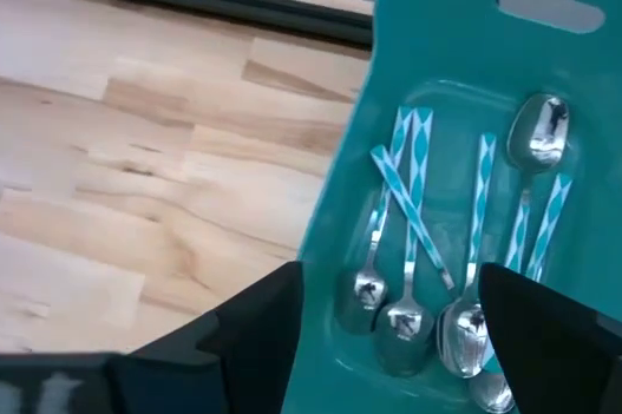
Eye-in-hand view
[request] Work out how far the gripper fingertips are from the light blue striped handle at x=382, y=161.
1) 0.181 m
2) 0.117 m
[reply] 1
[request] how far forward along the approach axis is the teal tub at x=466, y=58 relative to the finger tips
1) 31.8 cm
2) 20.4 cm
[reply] 2
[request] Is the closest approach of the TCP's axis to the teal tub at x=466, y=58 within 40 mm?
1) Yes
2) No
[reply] 2
